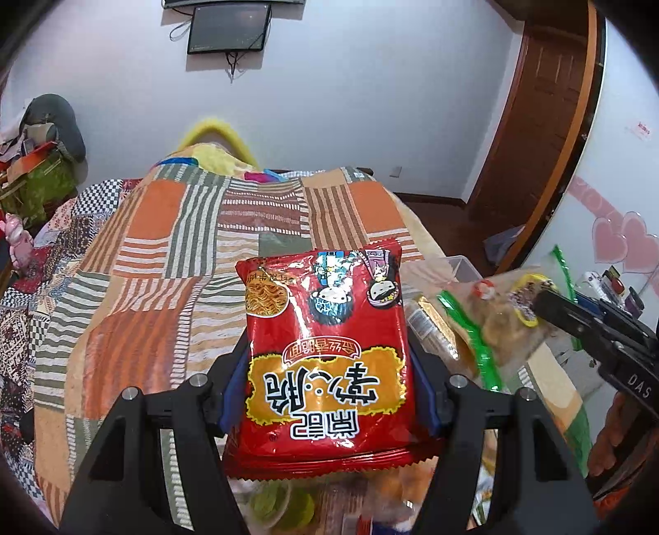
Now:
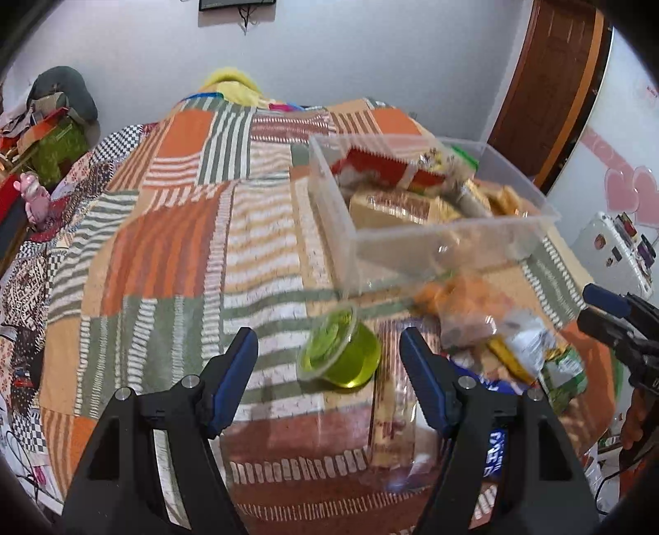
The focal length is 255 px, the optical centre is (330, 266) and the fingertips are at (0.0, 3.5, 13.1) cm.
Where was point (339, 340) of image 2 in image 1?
[276, 510]
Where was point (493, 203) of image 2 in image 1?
[458, 341]
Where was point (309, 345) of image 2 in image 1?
[255, 500]
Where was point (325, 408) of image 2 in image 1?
out of view
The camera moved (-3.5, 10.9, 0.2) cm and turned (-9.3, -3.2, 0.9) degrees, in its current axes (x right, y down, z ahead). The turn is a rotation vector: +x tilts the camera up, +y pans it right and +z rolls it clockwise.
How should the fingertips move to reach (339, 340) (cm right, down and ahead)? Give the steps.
In image 1: (276, 510)
Lens distortion: too large to triangulate
Estimated depth ~ 13.9 cm
Right of the camera = (x - centre x) * depth / focal length = (339 - 330) * 13.9 / 255 = 0.5 cm
Down from the camera = (y - centre y) * depth / focal length = (340 - 266) * 13.9 / 255 = 4.0 cm
Offset = (right, down, depth) - fingertips = (0.5, 4.0, 13.9) - (0.0, 3.5, 13.1) = (0.5, 0.5, 0.8) cm
Would closing now pinch that exact spot? maybe
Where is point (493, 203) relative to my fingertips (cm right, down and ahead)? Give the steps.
In image 1: (458, 341)
Lens distortion: too large to triangulate
Estimated depth ~ 23.3 cm
Right of the camera ~ 18.0 cm
Down from the camera ~ -7.1 cm
Offset = (right, down, depth) - fingertips = (18.0, -7.1, 23.3) - (0.0, 3.5, 13.1) = (18.0, -10.6, 10.2) cm
Would closing now pinch that exact spot? no
